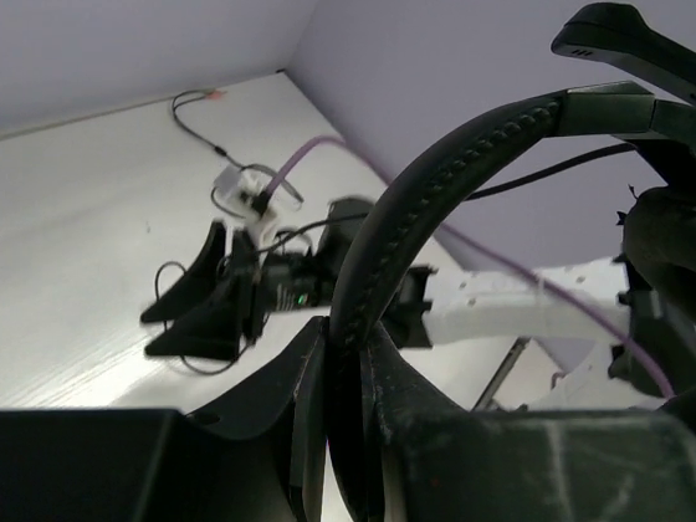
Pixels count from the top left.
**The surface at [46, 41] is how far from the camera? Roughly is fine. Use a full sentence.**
From where the picture was taken, the surface at [46, 41] is about 59 cm away.

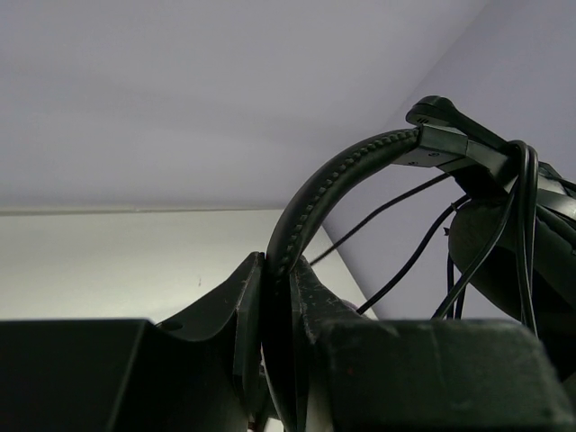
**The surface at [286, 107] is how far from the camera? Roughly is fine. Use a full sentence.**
From where the picture was taken, the surface at [286, 107] is about 73 cm away.

